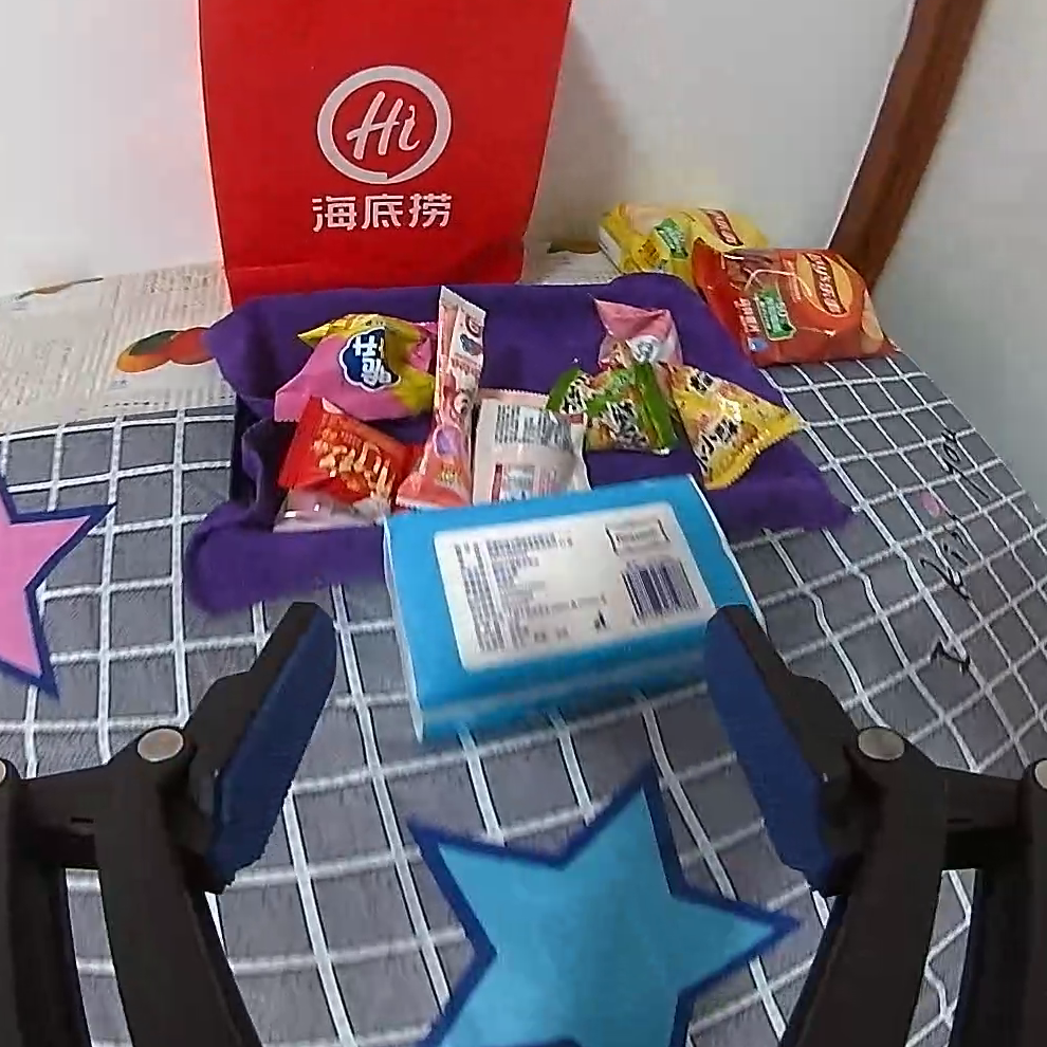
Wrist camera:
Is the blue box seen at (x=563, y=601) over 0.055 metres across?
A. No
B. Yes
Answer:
B
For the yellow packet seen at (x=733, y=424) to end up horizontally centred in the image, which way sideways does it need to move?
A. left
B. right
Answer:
A
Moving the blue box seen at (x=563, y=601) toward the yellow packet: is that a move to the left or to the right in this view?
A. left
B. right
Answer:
B
